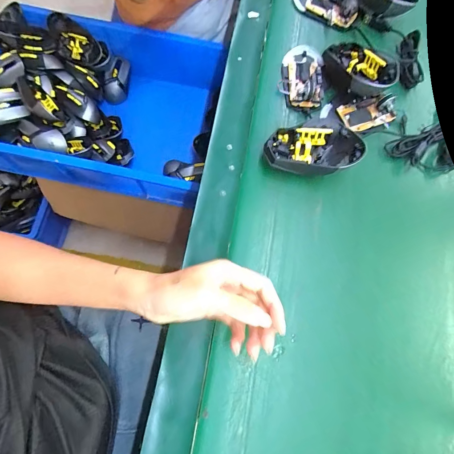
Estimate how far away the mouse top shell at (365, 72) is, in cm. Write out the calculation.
Endpoints: (322, 60), (399, 75)
True span: about 11.1 cm
Span in the image = sqrt((399 - 322)^2 + (75 - 60)^2) = 78 px
Focal length: about 290 px
Distance = focal length * true span / span in the image = 290 * 11.1 / 78 = 41.3 cm
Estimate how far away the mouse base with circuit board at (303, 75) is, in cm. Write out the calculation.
Endpoints: (303, 45), (303, 112)
True span: about 9.9 cm
Span in the image = 112 - 45 = 67 px
Distance = focal length * true span / span in the image = 290 * 9.9 / 67 = 42.9 cm
